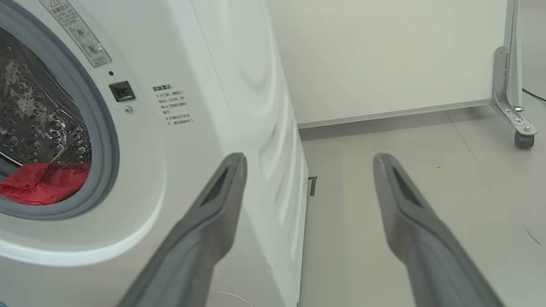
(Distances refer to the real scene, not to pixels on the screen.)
distance from pixel (180, 258) to pixel (517, 71) is roughly 1086 millimetres
From the camera's viewpoint, the farther of pixel (91, 10) and pixel (517, 71) is pixel (517, 71).
Measured from the camera, the closer of pixel (180, 258) and pixel (10, 288) is pixel (180, 258).
Measured from the camera, pixel (140, 32) is 313 millimetres away.
